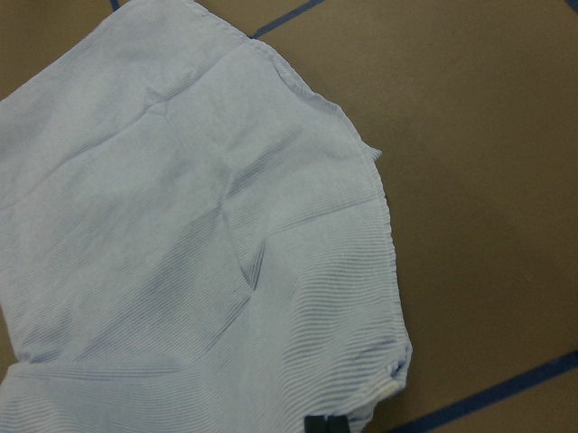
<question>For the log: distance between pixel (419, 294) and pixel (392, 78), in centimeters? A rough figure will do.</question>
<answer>That's roughly 20 cm.</answer>
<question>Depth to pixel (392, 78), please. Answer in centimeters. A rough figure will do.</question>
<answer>Somewhere near 39 cm.</answer>
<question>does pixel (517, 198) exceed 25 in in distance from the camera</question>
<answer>No</answer>
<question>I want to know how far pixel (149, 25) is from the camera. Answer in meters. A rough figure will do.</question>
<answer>Close to 0.44 m.</answer>
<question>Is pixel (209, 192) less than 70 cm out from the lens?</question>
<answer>Yes</answer>
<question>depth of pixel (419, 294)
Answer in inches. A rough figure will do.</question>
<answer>Around 12 in.</answer>
